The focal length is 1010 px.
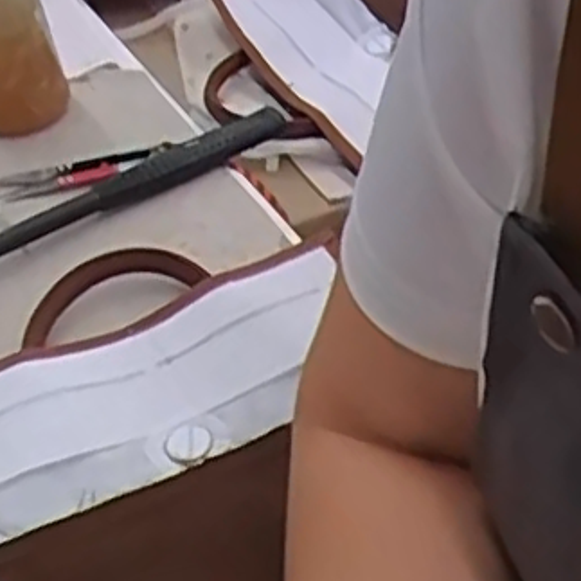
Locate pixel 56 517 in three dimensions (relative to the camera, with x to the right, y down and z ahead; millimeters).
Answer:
(-97, 95, 412)

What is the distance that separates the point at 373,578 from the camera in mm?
323

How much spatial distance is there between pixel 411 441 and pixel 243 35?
0.45 m

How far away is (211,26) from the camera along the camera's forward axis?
76.4 cm

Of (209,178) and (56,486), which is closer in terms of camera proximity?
(56,486)

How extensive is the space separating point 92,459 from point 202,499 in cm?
5.3

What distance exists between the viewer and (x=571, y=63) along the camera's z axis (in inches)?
9.26

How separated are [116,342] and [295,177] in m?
0.22

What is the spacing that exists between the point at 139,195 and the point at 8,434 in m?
0.18

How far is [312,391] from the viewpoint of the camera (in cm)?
37.5

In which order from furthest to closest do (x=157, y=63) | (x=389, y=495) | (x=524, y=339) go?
(x=157, y=63) → (x=389, y=495) → (x=524, y=339)

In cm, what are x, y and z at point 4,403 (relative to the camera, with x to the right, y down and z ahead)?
(-13.1, 5.2, 45.3)

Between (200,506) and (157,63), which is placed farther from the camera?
(157,63)

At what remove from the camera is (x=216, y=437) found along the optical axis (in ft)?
1.45

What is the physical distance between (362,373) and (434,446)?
39 mm

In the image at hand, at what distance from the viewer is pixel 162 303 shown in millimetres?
512

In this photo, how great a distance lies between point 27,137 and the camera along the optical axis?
63.4cm

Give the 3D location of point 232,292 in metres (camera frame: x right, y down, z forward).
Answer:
(-0.029, 0.001, 0.500)

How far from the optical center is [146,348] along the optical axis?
485 mm

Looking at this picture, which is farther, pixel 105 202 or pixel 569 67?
pixel 105 202

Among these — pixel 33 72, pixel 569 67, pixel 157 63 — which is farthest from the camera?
pixel 157 63

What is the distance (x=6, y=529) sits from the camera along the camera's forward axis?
407mm

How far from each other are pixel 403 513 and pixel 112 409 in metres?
0.18
